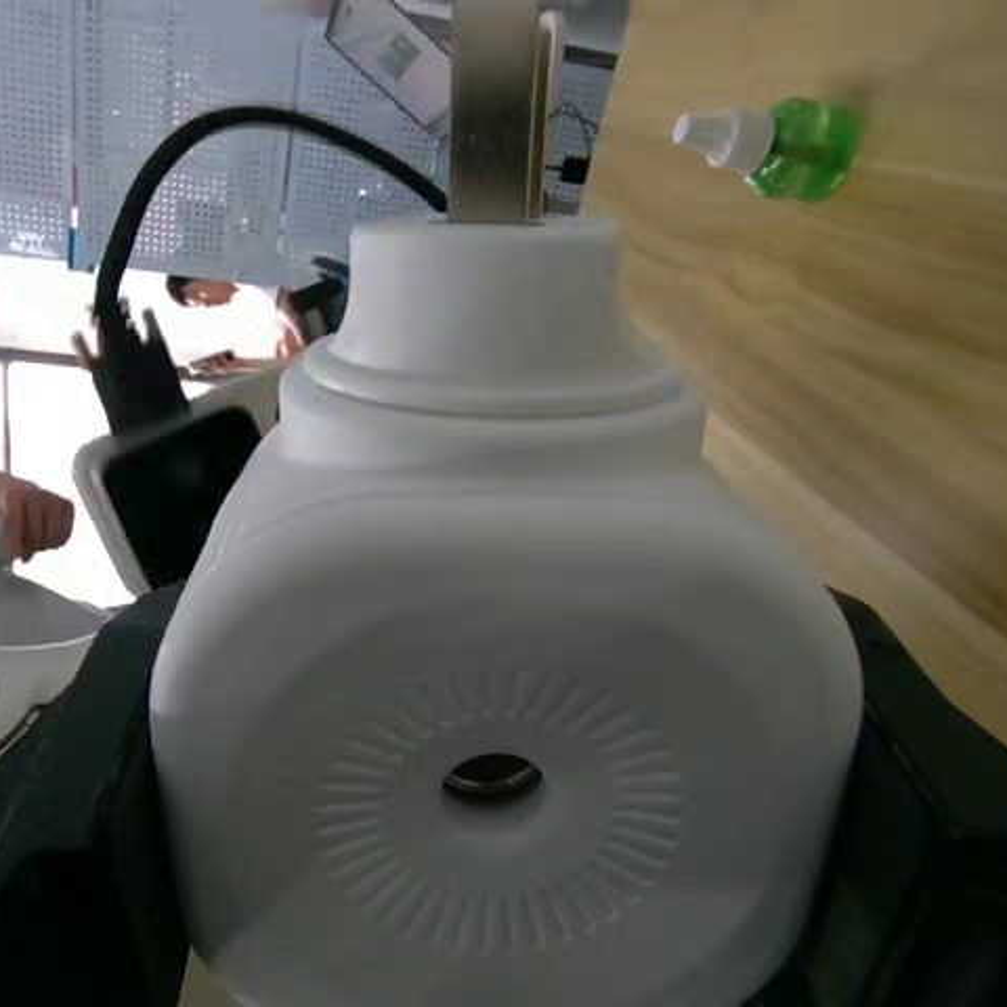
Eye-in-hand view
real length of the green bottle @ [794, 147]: 72 millimeters
